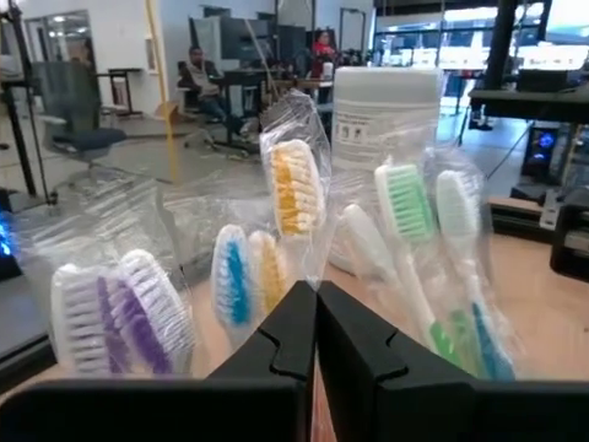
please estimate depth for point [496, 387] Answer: 0.036 m.
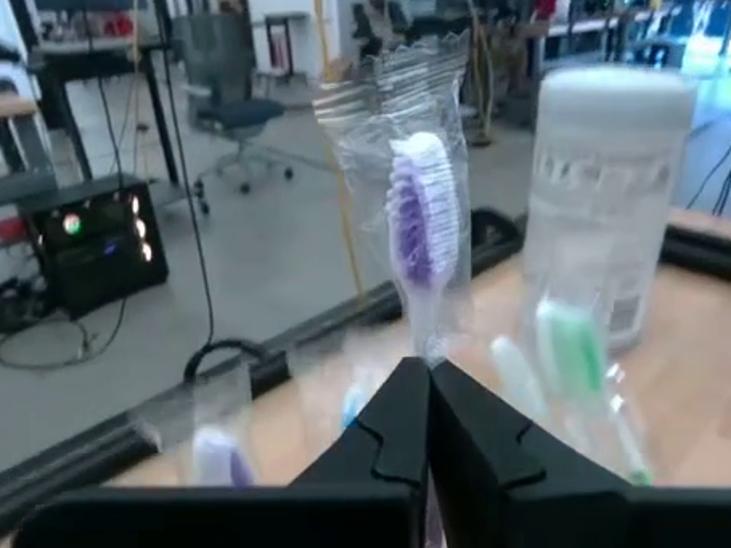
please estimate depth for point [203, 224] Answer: 3.049 m.
